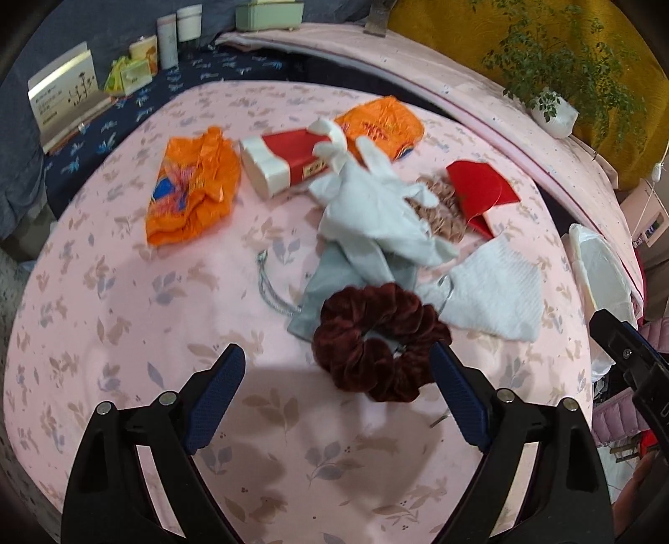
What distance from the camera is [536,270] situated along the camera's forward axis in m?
0.204

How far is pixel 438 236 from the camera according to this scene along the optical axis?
0.216 meters

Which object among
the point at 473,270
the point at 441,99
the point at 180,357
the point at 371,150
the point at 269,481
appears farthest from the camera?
the point at 441,99

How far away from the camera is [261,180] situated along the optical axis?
18.6cm

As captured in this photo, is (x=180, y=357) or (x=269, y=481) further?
(x=180, y=357)

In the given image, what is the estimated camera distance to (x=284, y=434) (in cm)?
13.1

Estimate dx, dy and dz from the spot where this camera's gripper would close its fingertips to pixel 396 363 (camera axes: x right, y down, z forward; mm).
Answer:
(36, 19, 11)

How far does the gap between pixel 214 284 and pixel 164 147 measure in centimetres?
22.6

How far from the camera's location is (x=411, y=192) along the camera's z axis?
202 mm

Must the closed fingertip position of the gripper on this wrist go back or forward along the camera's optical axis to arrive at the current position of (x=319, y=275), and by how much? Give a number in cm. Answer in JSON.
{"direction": "forward", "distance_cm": 4.3}

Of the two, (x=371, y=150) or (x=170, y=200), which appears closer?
(x=170, y=200)

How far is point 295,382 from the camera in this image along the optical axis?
0.148 m

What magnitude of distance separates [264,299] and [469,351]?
15.7 centimetres

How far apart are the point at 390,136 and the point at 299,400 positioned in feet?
0.893

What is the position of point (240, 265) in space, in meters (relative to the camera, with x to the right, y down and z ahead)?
(-0.070, -0.005, 0.180)

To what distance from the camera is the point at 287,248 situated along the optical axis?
0.193m

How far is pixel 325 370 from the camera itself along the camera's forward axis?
6.07 inches

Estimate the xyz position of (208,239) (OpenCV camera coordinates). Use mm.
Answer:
(-101, -25, 186)

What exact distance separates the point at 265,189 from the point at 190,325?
11.5 cm

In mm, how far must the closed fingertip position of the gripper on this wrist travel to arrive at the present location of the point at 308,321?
36

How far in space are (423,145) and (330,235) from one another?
0.232m

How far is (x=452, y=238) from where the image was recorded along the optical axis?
216 mm

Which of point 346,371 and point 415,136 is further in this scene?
point 415,136

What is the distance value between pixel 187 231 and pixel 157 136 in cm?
22.8

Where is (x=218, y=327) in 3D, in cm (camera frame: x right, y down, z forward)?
(-7.8, 3.7, 15.7)

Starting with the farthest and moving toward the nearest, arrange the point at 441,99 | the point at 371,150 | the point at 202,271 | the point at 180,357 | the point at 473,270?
the point at 441,99 > the point at 371,150 > the point at 473,270 > the point at 202,271 > the point at 180,357

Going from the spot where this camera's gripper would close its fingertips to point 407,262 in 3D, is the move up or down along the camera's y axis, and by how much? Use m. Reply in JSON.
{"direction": "up", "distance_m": 0.041}
